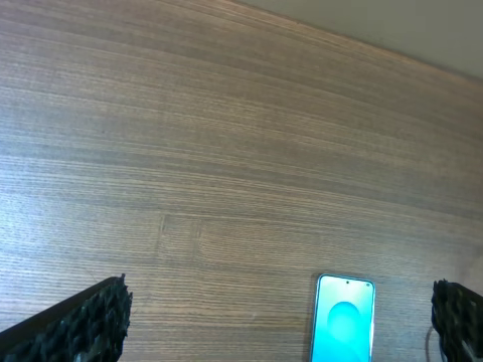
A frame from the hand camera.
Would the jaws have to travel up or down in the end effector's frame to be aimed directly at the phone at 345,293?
Down.
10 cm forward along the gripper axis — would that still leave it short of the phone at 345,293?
Yep.
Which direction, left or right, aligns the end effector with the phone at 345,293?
right
